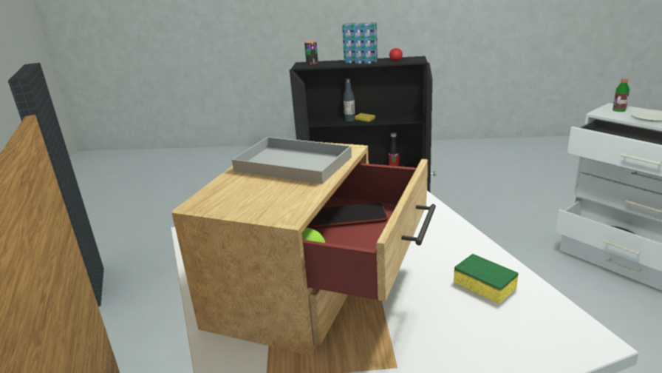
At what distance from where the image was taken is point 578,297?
2.316 metres

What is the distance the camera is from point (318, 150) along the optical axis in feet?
3.366

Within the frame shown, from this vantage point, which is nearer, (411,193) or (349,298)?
(411,193)

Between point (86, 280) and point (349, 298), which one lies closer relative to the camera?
point (349, 298)

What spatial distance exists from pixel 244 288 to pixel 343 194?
0.337m

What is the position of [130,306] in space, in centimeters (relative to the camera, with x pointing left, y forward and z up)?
(98.6, 247.1, -59.0)

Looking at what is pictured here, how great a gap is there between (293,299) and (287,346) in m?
0.109

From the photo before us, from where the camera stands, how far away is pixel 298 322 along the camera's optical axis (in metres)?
0.836

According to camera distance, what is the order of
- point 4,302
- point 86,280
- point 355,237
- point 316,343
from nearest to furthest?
point 4,302 < point 316,343 < point 355,237 < point 86,280

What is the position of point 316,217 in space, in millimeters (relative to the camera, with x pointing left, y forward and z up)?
(29, 1007, -63)

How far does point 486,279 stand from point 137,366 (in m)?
1.692

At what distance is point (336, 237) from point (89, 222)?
7.051 ft

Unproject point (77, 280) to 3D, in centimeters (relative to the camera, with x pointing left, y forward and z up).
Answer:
(58.5, 116.0, -21.7)

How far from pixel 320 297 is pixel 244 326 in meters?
0.156

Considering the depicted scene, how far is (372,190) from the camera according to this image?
1.062 metres

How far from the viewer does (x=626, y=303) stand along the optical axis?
225.3cm

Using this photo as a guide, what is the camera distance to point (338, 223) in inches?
38.68

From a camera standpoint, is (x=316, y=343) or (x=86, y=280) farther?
(x=86, y=280)

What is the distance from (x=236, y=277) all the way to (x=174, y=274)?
2.005 metres

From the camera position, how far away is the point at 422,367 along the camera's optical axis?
821 millimetres

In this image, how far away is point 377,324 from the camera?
3.015ft

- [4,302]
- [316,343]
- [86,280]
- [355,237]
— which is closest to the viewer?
[4,302]

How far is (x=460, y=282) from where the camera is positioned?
3.288 ft
